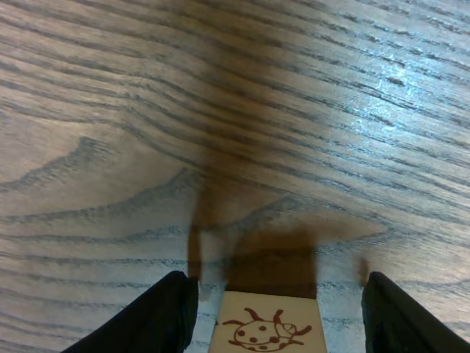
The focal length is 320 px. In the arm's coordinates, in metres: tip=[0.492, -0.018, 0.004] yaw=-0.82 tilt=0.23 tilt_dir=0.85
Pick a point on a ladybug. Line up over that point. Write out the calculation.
Ladybug: pixel (260, 334)
Where the gripper would land: (267, 278)
Gap right in the picture ≈ -0.001 m
Gap up in the picture ≈ -0.006 m
Picture right, in the arm's axes = (cos(yaw), sin(yaw)) = (cos(-0.82), sin(-0.82)) = (0.682, -0.731)
Picture up, in the arm's axes = (-sin(yaw), cos(yaw)) = (0.731, 0.682)
Move = gap right × picture right + gap up × picture up = -0.001 × (0.682, -0.731) + (-0.006) × (0.731, 0.682) = (-0.005, -0.003) m
Goal = tip + move = (0.492, -0.018) + (-0.005, -0.003) = (0.487, -0.021) m
Distance to move = √((-0.005)² + (-0.003)²) = 0.006 m
Lined up before moving (within 0.02 m)? 0.006 < 0.02, so yes
